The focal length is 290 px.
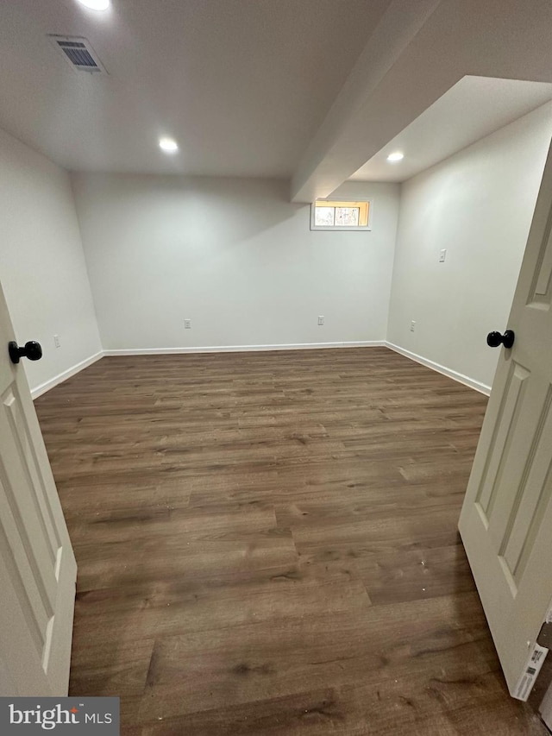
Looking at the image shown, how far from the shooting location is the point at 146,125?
8.26 feet

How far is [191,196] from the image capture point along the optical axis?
395 centimetres

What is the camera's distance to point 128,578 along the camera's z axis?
1177 millimetres

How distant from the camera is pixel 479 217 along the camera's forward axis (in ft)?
9.75

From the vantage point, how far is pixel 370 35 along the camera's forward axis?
155 cm

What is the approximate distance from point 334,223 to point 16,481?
457 cm

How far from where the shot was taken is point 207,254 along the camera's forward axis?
4.19 metres

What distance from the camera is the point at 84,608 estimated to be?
3.49 feet

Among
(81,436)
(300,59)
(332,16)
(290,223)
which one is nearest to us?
(332,16)

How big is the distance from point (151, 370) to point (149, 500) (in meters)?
2.44

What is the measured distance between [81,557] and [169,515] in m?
0.38

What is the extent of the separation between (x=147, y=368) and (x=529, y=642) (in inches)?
156

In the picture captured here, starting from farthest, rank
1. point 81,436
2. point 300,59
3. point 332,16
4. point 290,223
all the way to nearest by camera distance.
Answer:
point 290,223 → point 81,436 → point 300,59 → point 332,16

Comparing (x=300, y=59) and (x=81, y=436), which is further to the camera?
(x=81, y=436)

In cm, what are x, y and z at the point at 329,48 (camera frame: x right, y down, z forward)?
(30, -181, 165)

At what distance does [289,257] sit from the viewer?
433 centimetres

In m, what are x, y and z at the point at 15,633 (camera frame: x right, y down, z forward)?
(-0.53, 0.54, 0.59)

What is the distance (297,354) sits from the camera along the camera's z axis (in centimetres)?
443

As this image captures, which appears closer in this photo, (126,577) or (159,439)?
(126,577)

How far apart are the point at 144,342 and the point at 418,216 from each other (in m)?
4.29

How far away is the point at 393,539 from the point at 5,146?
4.34 m

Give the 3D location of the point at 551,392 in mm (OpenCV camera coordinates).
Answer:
(748, 66, 789)

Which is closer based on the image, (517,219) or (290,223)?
(517,219)
